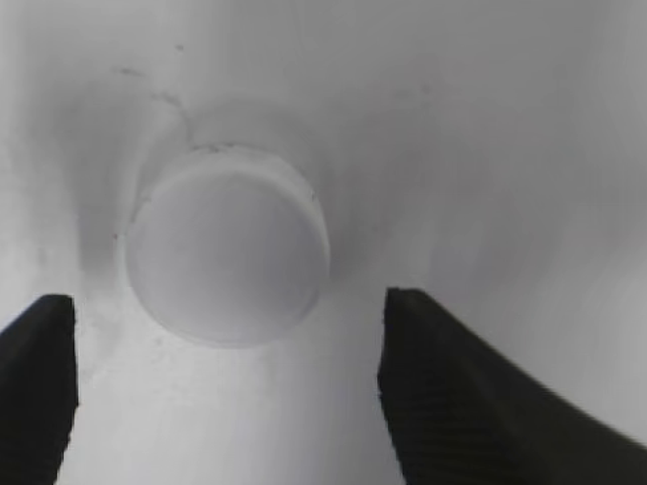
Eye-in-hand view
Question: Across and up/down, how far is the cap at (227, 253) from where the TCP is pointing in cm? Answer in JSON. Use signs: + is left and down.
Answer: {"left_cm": 0.0, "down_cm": -1.5}

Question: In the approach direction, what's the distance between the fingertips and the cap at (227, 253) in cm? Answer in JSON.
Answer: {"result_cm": 0.7}

